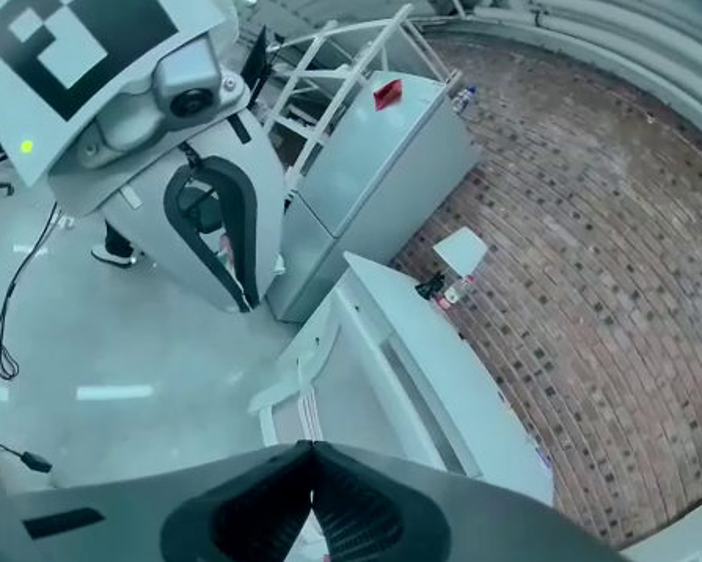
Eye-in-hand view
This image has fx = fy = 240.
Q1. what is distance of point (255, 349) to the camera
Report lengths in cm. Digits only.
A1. 115.4

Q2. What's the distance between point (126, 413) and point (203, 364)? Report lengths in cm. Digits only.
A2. 39.4

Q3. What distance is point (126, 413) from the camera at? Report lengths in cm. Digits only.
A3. 52.5

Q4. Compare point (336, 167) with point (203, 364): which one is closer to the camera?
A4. point (203, 364)

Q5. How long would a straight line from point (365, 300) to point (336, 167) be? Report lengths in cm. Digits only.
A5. 76.5

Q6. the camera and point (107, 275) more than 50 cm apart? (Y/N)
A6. Y

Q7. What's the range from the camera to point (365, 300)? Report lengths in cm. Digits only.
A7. 86.4

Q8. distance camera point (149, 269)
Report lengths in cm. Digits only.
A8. 106.5

